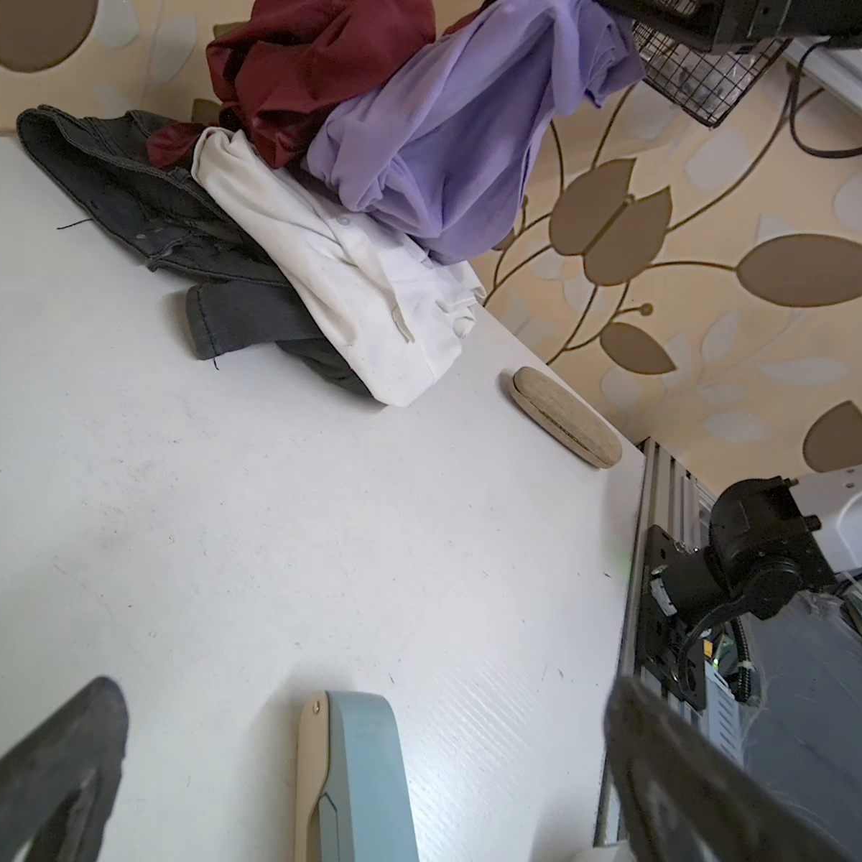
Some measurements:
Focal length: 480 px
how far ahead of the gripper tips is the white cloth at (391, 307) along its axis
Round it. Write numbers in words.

Thirty-five centimetres

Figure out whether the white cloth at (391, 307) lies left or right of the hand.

Right

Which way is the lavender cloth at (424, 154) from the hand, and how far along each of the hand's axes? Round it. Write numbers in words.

Five centimetres right; ten centimetres up; thirty-nine centimetres forward

